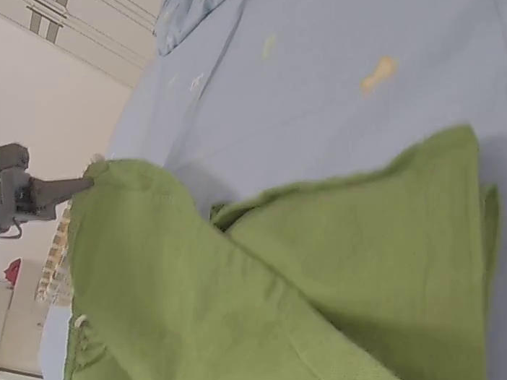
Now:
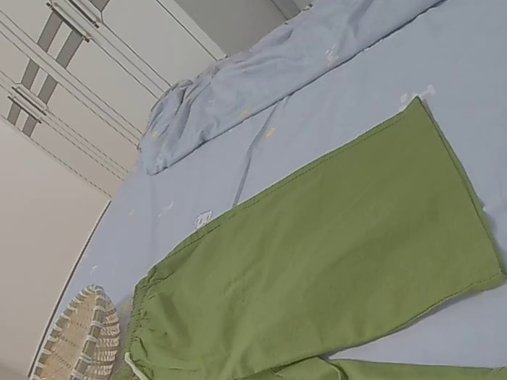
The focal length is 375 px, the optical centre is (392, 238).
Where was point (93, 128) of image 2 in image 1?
[114, 24]
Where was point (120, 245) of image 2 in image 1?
[132, 127]
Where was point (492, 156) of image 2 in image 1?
out of view
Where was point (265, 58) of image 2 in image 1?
out of view
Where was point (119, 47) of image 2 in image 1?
out of view
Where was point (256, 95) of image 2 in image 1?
out of view
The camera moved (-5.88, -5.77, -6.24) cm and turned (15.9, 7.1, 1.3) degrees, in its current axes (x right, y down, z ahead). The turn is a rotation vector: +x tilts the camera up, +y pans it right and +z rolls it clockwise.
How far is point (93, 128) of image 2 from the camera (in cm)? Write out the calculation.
Same point in image 1: (114, 24)
Lens distortion: too large to triangulate
Estimated depth ≈ 153.7 cm
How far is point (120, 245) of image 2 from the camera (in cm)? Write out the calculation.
Same point in image 1: (132, 127)
Lens distortion: too large to triangulate
Estimated depth ≈ 79.4 cm
